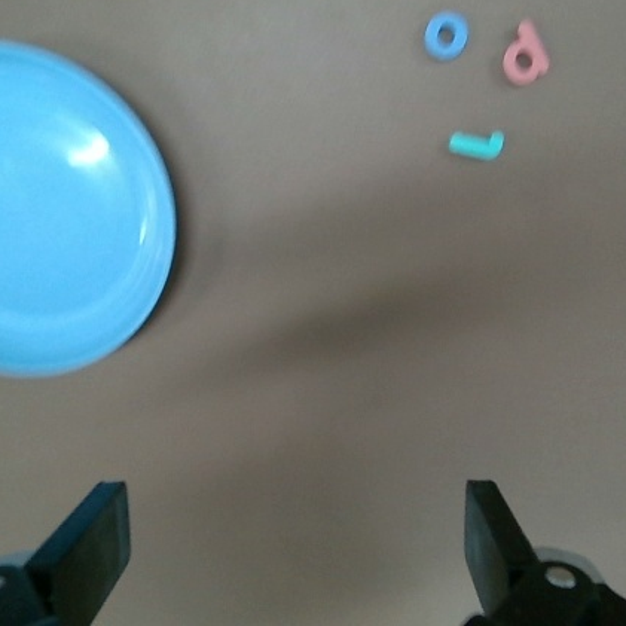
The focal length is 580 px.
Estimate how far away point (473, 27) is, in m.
0.348
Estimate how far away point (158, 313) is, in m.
0.385
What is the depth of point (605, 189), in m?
0.375
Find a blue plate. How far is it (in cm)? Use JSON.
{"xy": [14, 205], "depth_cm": 36.0}
